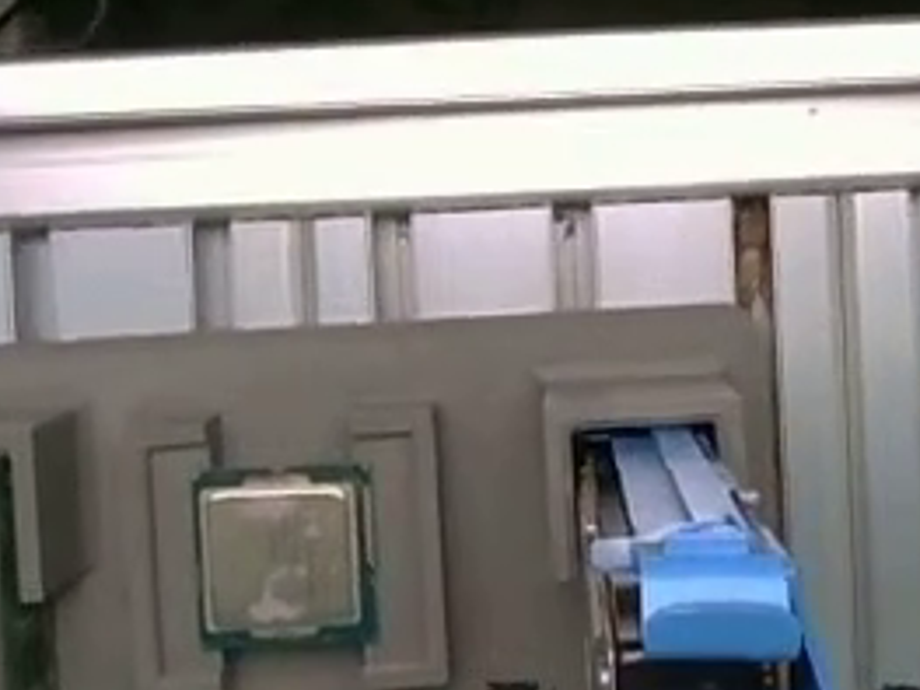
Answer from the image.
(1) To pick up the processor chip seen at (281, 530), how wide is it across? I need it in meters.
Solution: about 0.034 meters
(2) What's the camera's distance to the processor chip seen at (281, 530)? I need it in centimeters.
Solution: about 28.4 centimeters
